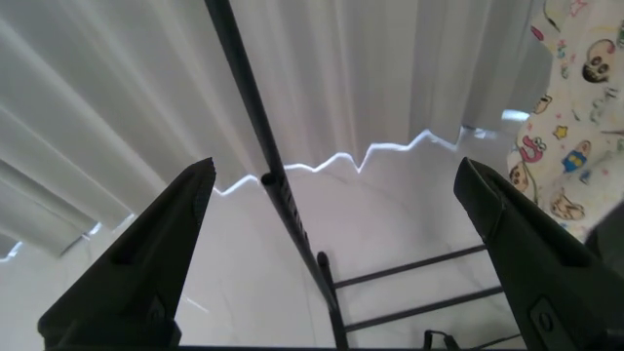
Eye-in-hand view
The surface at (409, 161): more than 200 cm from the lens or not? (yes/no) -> No.
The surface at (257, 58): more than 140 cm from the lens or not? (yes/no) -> No.
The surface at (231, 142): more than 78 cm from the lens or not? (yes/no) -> Yes.
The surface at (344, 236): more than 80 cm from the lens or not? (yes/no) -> Yes.
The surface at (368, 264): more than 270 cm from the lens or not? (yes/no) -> No.
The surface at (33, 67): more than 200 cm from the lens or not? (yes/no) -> No.
